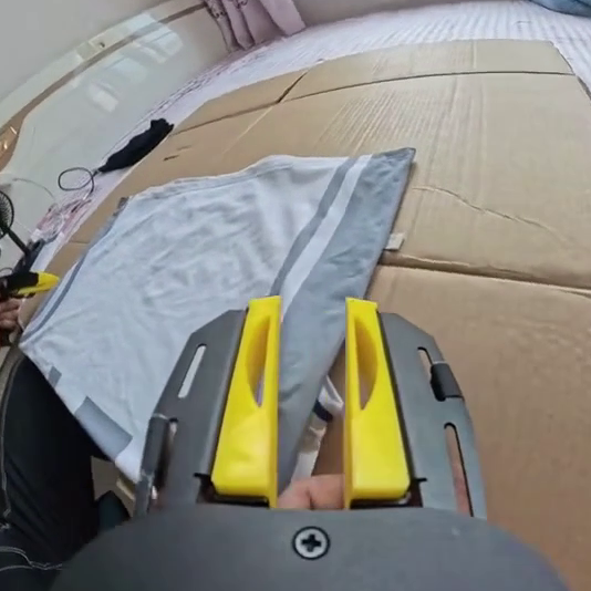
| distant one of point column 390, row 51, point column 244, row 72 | point column 244, row 72 |
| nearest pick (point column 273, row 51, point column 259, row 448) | point column 259, row 448 |
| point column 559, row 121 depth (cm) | 28 |
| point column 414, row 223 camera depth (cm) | 28 |
